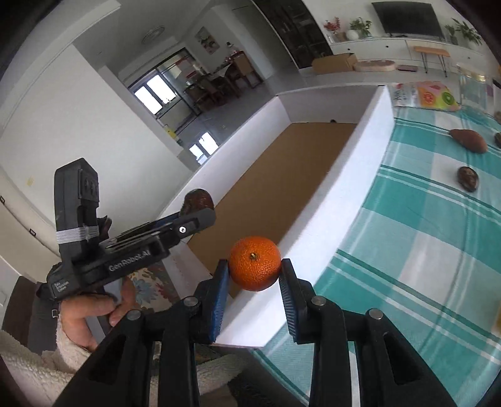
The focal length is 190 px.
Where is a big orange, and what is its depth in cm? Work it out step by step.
Position in the image: (254, 256)
Endpoints: (254, 236), (254, 291)
Apparent size = 291 - 236 = 55 px
Physical size ~ 3.3 cm
Distance from the camera = focal length * physical size / apparent size = 190 * 3.3 / 55 = 11.4 cm
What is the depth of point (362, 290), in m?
0.194
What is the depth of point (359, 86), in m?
0.269
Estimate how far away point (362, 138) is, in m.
0.200
